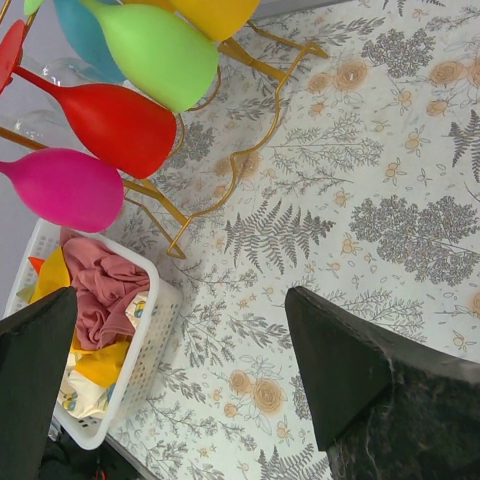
Query: Are the gripper fingertips closer than 800 mm to the red cloth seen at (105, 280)?
Result: yes
